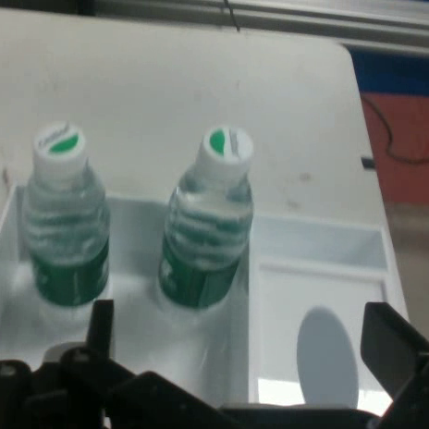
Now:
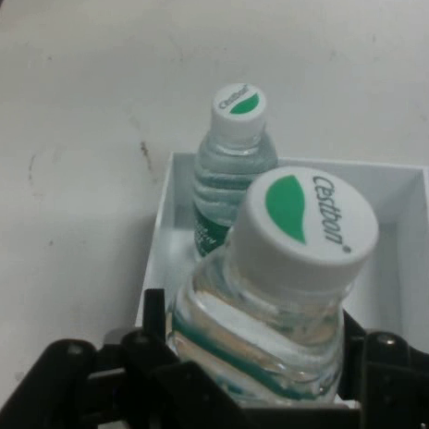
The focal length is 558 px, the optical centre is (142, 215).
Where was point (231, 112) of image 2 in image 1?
[50, 150]
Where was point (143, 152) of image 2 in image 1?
[4, 179]
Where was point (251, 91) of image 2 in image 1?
[72, 131]
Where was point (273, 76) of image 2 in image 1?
[142, 113]
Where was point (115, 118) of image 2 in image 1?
out of view
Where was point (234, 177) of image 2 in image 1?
[59, 214]
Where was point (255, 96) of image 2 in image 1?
[75, 136]
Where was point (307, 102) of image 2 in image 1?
[171, 141]
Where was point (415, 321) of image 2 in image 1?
[240, 363]
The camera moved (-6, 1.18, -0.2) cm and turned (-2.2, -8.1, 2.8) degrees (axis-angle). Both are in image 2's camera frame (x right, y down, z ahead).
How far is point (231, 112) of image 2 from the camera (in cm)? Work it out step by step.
In image 1: (50, 150)
Lens distortion: small
With the camera's turn undone = (50, 150) rotated by (2.2, 8.1, -2.8) degrees = (126, 132)
Shift in x = 126 - 231 = -105 px
Pixels from centre = 126 - 142 = -16 px
Depth = (focal length × move right - pixels from centre × move ahead) / shift = (558 × (-6) - (-16) × (-0.2)) / (-105) = (-3348 - 3.2) / (-105) = -3351.2 / (-105) = 31.9 cm
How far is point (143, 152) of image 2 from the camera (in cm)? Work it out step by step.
In image 1: (4, 179)
Lens distortion: small
With the camera's turn undone = (4, 179) rotated by (2.2, 8.1, -2.8) degrees = (83, 163)
Shift in x = 83 - 143 = -60 px
Pixels from centre = 83 - 142 = -59 px
Depth = (focal length × move right - pixels from centre × move ahead) / shift = (558 × (-6) - (-59) × (-0.2)) / (-60) = (-3348 - 11.8) / (-60) = -3359.8 / (-60) = 56.0 cm
